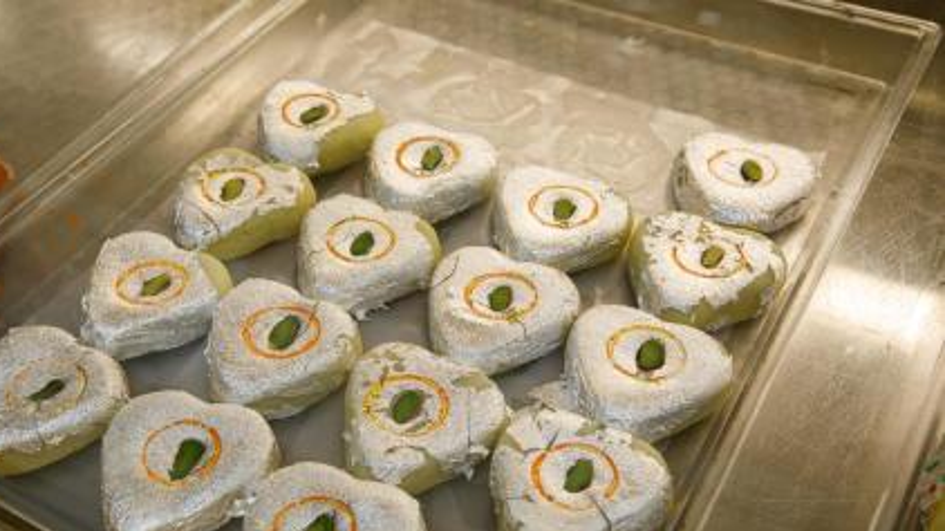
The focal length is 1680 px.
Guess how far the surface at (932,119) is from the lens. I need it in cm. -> 52.5
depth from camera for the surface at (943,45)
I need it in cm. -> 53.4
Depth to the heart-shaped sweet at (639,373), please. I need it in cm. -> 45.6
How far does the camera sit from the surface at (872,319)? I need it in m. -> 0.470
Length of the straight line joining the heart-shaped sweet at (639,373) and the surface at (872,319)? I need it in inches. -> 2.8
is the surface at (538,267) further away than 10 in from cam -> yes
